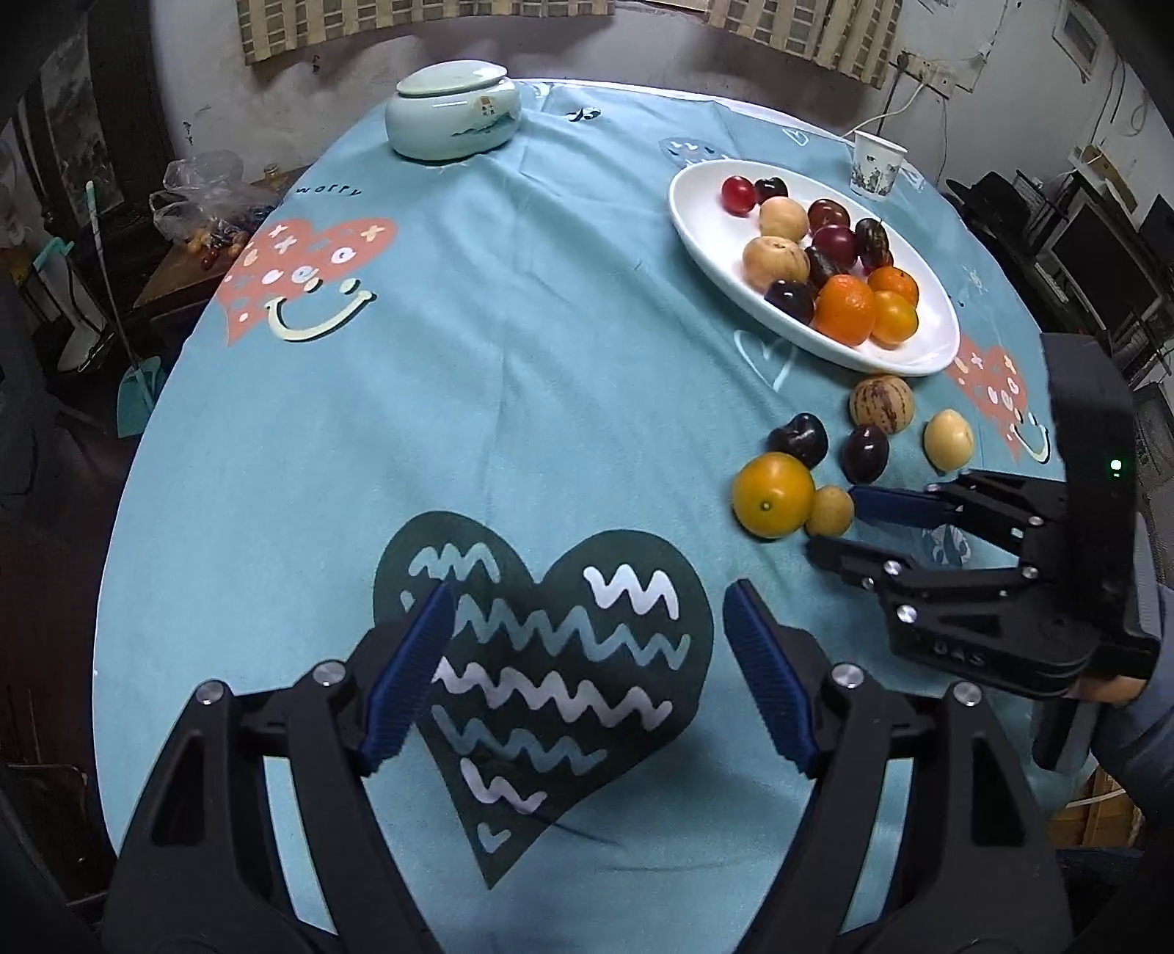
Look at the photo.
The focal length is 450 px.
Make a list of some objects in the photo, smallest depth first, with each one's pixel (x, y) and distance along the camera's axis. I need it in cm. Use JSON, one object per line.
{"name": "dark purple plum", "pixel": [804, 437], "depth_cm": 20.4}
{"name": "dark purple plum", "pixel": [864, 455], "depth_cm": 20.7}
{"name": "striped brown melon fruit", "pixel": [886, 402], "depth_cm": 20.9}
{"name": "pale yellow round fruit", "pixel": [766, 260], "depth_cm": 25.0}
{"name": "red cherry", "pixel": [839, 242], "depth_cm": 27.4}
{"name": "pale yellow round fruit", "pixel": [784, 217], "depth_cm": 29.0}
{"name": "white oval plate", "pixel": [716, 238], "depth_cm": 29.8}
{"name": "red cherry", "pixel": [738, 195], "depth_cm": 30.3}
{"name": "white paper cup", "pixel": [877, 161], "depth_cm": 36.1}

